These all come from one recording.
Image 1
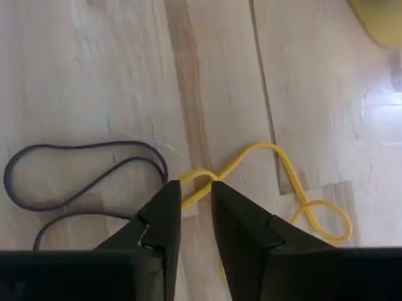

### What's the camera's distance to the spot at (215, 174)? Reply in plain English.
136mm or so.

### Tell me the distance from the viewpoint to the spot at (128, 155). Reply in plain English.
The camera is 125mm from the spot at (128, 155).

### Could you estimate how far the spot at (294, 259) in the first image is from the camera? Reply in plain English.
Somewhere near 54mm.

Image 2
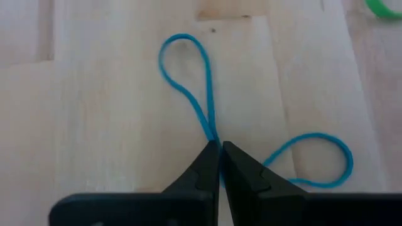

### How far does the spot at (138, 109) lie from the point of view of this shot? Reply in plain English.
The spot at (138, 109) sits about 109mm away.

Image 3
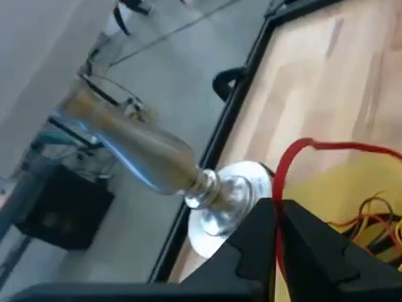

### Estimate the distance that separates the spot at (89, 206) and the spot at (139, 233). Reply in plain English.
I'd say 645mm.

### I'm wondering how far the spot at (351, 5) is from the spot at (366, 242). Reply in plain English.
Around 390mm.

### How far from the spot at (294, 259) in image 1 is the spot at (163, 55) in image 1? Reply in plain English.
About 107mm.

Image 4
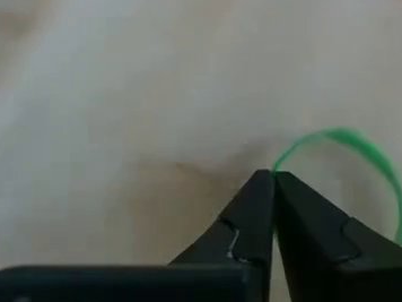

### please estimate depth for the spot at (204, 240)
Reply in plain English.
67mm from the camera.

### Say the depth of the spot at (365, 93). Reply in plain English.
About 123mm from the camera.

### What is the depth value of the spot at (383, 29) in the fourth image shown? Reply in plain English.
Around 127mm.

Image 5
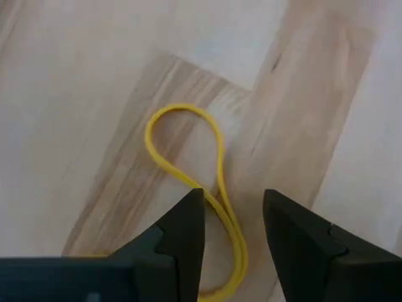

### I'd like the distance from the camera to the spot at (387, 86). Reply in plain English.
It's about 94mm away.

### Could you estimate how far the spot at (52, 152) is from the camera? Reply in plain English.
Close to 87mm.

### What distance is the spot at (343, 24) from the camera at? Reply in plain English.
About 91mm.

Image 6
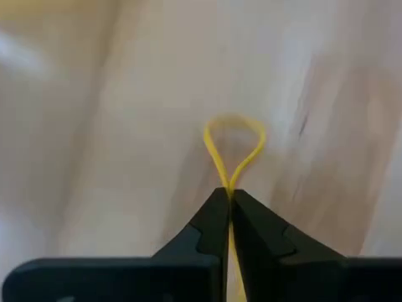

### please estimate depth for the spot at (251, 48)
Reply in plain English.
I'd say 127mm.

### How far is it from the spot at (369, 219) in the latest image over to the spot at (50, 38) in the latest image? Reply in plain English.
They're about 180mm apart.

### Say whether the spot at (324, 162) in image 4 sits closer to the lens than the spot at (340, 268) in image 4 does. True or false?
False

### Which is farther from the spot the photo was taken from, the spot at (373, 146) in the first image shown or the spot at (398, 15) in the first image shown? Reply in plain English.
The spot at (373, 146) in the first image shown is the more distant one.

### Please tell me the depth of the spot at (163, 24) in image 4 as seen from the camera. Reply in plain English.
It's roughly 121mm from the lens.

